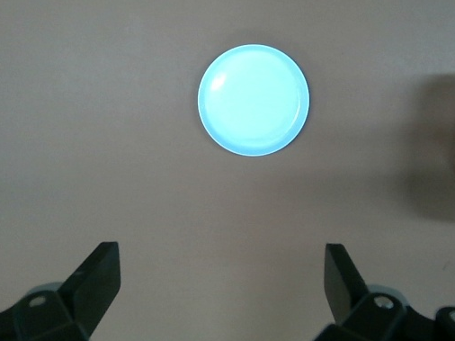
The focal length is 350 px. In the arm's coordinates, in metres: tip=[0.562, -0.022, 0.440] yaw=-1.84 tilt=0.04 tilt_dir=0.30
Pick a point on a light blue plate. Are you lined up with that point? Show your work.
Light blue plate: at (254, 91)
Going straight down, the gripper lands at: (243, 153)
Offset right in the picture ≈ 0.020 m
Offset up in the picture ≈ 0.105 m
Picture right, in the arm's axes = (cos(yaw), sin(yaw)) = (cos(-1.84), sin(-1.84)) = (-0.266, -0.964)
Picture up, in the arm's axes = (-sin(yaw), cos(yaw)) = (0.964, -0.266)
Move = offset right × picture right + offset up × picture up = 0.020 × (-0.266, -0.964) + 0.105 × (0.964, -0.266) = (0.096, -0.047) m
Goal = tip + move = (0.562, -0.022) + (0.096, -0.047) = (0.658, -0.069) m
Distance to move = √(0.096² + (-0.047)²) = 0.107 m
Lined up (within 0.02 m)? 0.107 ≥ 0.02, so no
